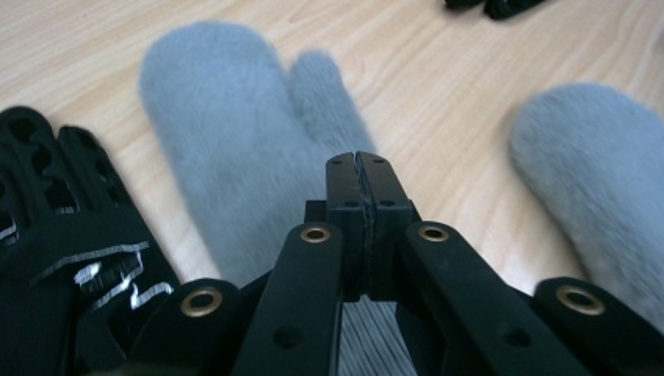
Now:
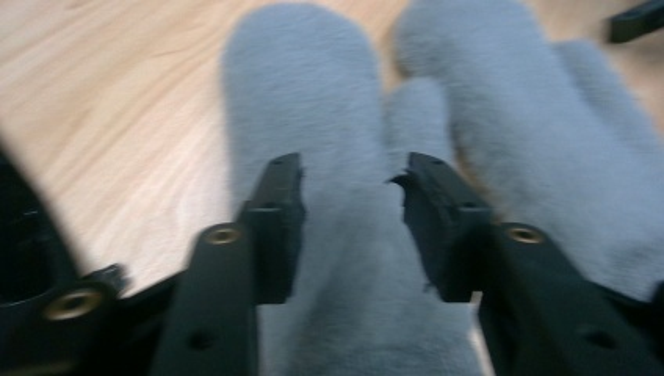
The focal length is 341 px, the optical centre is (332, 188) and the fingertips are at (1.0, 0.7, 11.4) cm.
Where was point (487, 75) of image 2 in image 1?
[628, 203]
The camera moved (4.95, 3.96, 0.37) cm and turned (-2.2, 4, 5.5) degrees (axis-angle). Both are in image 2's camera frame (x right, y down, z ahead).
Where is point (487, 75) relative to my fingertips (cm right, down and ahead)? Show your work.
Match in image 1: (628, 203)
Lens distortion: small
Corrected for the turn = (628, 203) rotated by (2.2, -4, -5.5) degrees = (588, 164)
Disparity in x = 588 - 487 = 101 px
Pixels from centre = 588 - 332 = 256 px
Depth = (focal length * move right - pixels from centre * move ahead) / disparity = (341 * 4.95 - 256 * 0.37) / 101 = (1687.95 - 94.72) / 101 = 1593.23 / 101 = 15.8 cm
Right of the camera = (x - centre x) * depth / focal length = (487 - 332) * 15.8 / 341 = 7.2 cm
Down from the camera = (y - centre y) * depth / focal length = (75 - 188) * 15.8 / 341 = -5.2 cm
From the fingertips = (right, down, depth) - fingertips = (7.2, -5.2, 15.8) - (1.0, 0.7, 11.4) = (6.2, -5.9, 4.4) cm
Between the fingers? no
